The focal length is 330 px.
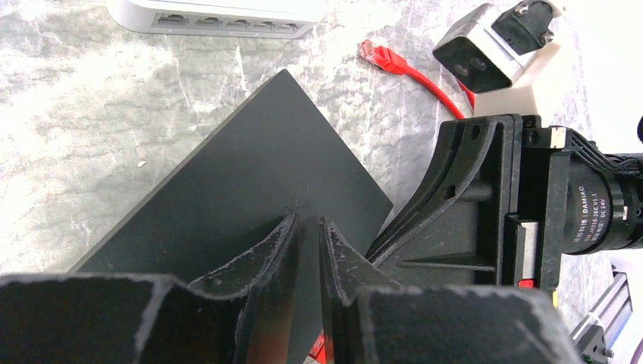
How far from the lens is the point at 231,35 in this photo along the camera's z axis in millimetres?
168

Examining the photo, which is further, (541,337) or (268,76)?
(268,76)

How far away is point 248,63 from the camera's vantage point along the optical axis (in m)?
0.173

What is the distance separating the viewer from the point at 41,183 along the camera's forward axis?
0.392 ft

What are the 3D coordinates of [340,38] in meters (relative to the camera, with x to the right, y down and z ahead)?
(0.013, -0.096, 0.214)

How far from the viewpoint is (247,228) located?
13.9 centimetres

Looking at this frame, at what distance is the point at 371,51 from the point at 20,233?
0.700 feet

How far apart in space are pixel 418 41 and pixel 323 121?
15.1cm

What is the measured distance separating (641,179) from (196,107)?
0.229 metres

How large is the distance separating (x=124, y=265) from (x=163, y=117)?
0.068 meters

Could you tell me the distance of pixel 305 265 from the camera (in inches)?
6.08

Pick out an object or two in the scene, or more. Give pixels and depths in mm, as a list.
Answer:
- loose red plug (374, 55): 228 mm

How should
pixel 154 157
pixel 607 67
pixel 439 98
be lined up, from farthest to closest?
1. pixel 607 67
2. pixel 439 98
3. pixel 154 157

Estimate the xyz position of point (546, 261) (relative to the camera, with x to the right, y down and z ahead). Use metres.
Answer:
(0.107, 0.037, 0.154)

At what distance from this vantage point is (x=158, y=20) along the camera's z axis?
0.454 ft

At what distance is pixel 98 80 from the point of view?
0.133m

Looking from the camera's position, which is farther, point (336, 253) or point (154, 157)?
point (154, 157)

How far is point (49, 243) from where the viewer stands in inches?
4.71
